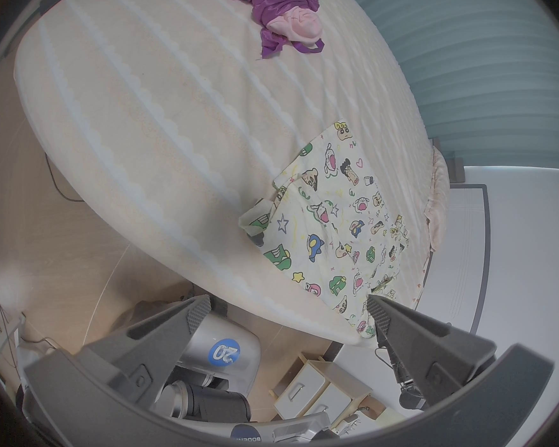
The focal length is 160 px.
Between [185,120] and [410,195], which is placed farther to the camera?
[410,195]

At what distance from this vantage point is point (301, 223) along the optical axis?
0.785ft

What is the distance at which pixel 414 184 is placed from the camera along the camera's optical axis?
60.1cm

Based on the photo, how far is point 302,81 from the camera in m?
0.251

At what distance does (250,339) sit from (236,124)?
56.8 centimetres

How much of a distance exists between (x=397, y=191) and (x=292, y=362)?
115.3 cm

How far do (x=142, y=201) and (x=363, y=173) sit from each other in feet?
1.372

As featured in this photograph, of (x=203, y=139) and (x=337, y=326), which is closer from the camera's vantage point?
(x=203, y=139)

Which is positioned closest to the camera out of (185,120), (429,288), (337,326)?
(185,120)

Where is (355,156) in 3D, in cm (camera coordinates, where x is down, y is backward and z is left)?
(-15.1, -33.5, -17.2)

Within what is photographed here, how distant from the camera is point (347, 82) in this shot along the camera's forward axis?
31.8cm

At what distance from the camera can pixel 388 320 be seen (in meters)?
0.066

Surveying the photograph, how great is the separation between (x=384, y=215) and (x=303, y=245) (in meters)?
0.332

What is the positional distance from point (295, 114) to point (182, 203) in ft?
0.740

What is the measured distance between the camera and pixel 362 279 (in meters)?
0.358

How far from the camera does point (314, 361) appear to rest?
0.834 metres

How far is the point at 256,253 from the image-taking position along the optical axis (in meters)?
0.230

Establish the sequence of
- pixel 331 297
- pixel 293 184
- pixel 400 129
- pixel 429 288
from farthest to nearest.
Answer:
pixel 429 288 → pixel 400 129 → pixel 331 297 → pixel 293 184

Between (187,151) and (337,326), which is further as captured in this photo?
(337,326)

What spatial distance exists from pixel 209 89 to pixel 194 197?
0.487 feet

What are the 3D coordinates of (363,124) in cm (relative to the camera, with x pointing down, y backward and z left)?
(-25.6, -35.6, -21.6)

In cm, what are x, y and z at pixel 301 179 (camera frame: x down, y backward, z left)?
(-6.3, -23.1, -3.1)

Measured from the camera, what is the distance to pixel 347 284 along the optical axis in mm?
333
